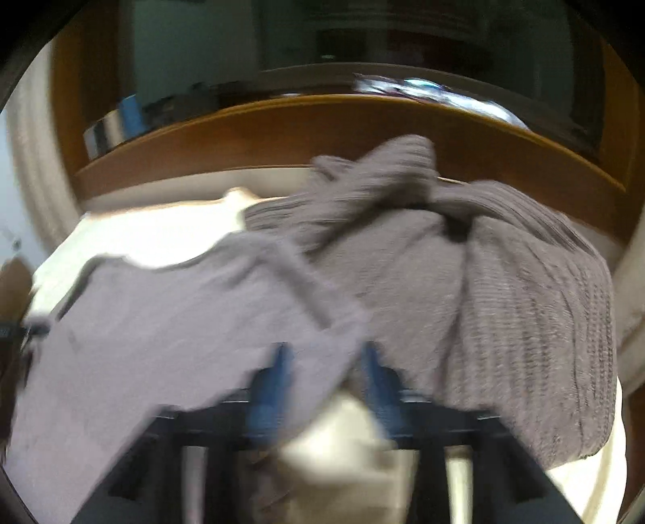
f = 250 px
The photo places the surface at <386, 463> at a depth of 4.6 in.
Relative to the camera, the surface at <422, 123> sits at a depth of 9.4 in.
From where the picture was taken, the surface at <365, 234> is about 8.9 in away.
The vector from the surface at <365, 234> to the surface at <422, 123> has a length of 6.6 in.
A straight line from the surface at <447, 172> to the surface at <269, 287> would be 10.3 in long.
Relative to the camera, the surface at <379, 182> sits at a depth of 8.3 in.
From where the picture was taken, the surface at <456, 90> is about 9.4 in away.
